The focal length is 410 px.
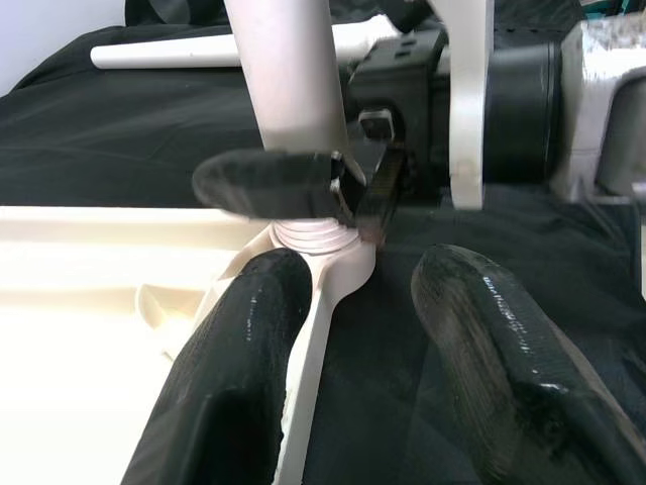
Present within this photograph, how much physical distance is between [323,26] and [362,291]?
0.15 m

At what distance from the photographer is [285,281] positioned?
84 millimetres

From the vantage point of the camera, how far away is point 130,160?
422 mm

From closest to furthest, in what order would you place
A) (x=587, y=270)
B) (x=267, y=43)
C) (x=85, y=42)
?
(x=267, y=43) < (x=587, y=270) < (x=85, y=42)

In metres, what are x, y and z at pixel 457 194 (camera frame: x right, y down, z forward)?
(0.045, -0.017, 0.143)

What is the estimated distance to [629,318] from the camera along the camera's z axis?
230 millimetres

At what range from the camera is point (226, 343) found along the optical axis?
0.209ft

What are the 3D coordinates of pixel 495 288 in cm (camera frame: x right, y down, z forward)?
(2.9, 0.8, 7.1)

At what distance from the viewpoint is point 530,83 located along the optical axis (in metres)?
0.12

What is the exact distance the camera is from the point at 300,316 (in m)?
0.09

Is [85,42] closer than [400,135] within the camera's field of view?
No

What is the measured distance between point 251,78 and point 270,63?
0.51 inches

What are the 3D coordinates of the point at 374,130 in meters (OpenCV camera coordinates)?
(0.017, -0.041, 0.153)

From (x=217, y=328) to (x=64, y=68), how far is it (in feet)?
2.52

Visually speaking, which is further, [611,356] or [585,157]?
[611,356]

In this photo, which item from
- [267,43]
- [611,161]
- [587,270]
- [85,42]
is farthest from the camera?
[85,42]

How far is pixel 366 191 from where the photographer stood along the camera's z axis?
153 mm

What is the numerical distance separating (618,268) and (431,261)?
22.0 cm

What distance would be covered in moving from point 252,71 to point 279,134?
0.096 ft

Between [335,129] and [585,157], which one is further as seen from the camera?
[335,129]

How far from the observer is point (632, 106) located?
0.11 meters

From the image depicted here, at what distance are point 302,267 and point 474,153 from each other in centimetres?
7.4

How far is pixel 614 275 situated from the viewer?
248 mm
